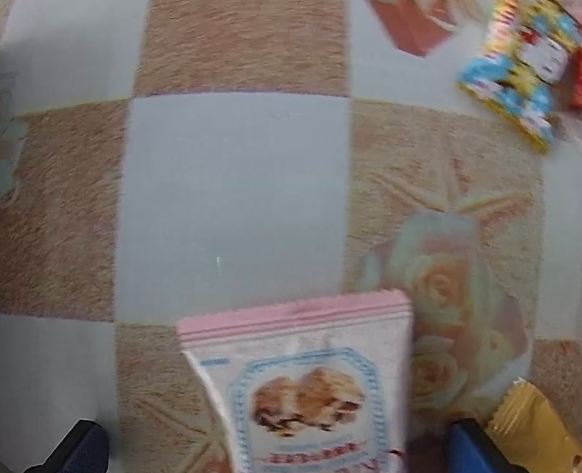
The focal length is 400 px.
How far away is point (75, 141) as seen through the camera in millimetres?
109

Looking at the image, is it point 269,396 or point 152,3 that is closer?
point 269,396

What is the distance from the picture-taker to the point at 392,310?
3.83 inches

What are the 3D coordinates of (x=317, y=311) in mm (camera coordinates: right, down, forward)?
(7, 19, 100)

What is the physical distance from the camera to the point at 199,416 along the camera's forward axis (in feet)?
0.340

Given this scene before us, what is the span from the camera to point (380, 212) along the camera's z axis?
0.109 meters

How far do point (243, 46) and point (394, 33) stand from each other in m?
0.047

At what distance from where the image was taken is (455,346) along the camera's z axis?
107 millimetres

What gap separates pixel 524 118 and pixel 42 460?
19.4 cm

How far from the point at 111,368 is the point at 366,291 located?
7.7 cm

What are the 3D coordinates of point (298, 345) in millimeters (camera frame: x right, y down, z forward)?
(2, 27, 97)

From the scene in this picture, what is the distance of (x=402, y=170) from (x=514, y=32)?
6.7cm

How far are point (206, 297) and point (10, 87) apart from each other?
0.106 metres

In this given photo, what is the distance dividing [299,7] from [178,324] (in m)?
0.104

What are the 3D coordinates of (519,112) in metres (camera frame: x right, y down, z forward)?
(0.071, -0.042, 0.108)

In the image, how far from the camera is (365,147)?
0.110 m

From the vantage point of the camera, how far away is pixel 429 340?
0.350 ft

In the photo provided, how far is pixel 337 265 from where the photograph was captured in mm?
108

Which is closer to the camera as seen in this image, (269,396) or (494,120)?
(269,396)

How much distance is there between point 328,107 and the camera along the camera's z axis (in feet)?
0.365
